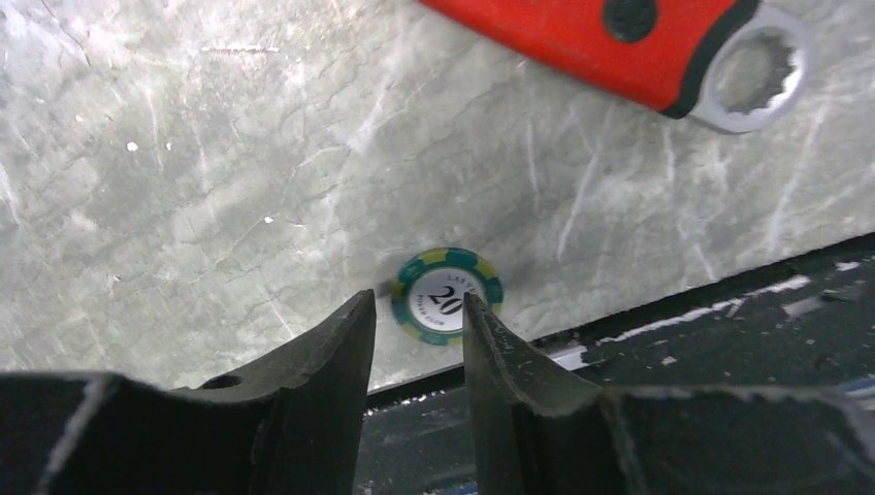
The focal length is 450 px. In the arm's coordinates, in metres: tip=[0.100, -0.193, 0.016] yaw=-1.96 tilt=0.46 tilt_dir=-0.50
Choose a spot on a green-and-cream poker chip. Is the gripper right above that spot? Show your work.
Green-and-cream poker chip: pixel (448, 272)
Going straight down, the gripper lands at: (417, 289)
Offset right in the picture ≈ 0.011 m
Offset up in the picture ≈ 0.007 m
Picture right, in the arm's axes = (cos(yaw), sin(yaw)) = (cos(-1.96), sin(-1.96)) = (-0.379, -0.925)
Picture up, in the arm's axes = (-sin(yaw), cos(yaw)) = (0.925, -0.379)
Move = offset right × picture right + offset up × picture up = 0.011 × (-0.379, -0.925) + 0.007 × (0.925, -0.379) = (0.002, -0.013) m
New position = tip + move = (0.100, -0.193) + (0.002, -0.013) = (0.102, -0.206) m
Distance to move = √(0.002² + (-0.013)²) = 0.013 m
Lined up (within 0.02 m)? 0.013 < 0.02, so yes
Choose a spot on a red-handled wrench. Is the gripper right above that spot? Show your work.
Red-handled wrench: pixel (645, 48)
Going straight down, the gripper lands at: (417, 289)
Offset right in the picture ≈ 0.057 m
Offset up in the picture ≈ 0.079 m
Picture right, in the arm's axes = (cos(yaw), sin(yaw)) = (cos(-1.96), sin(-1.96)) = (-0.379, -0.925)
Picture up, in the arm's axes = (-sin(yaw), cos(yaw)) = (0.925, -0.379)
Move = offset right × picture right + offset up × picture up = 0.057 × (-0.379, -0.925) + 0.079 × (0.925, -0.379) = (0.051, -0.083) m
New position = tip + move = (0.100, -0.193) + (0.051, -0.083) = (0.151, -0.276) m
Distance to move = √(0.051² + (-0.083)²) = 0.097 m
Lined up (within 0.02 m)? 0.097 ≥ 0.02, so no
